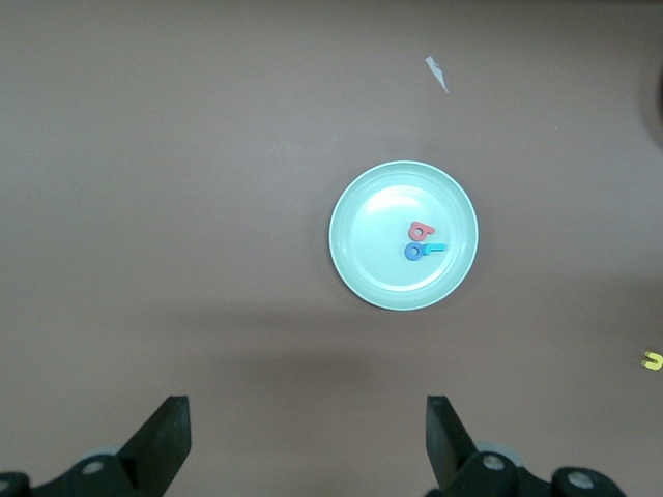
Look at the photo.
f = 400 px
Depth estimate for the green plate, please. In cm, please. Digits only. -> 54.6
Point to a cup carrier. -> Not in view.
